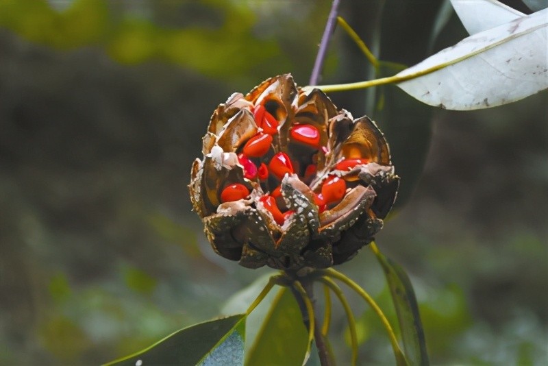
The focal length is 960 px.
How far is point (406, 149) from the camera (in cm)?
39.5
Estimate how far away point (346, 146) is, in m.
0.298
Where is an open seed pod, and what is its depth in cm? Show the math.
Pixel: (291, 179)
Opposite edges: (192, 164), (394, 195)
Span in the image = √((394 - 192)² + (195 - 164)²) = 204 px
Real span ≈ 6.2 cm
Distance from the camera = focal length · real span / span in the image = 960 · 6.2 / 204 = 29.2 cm
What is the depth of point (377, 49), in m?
0.401
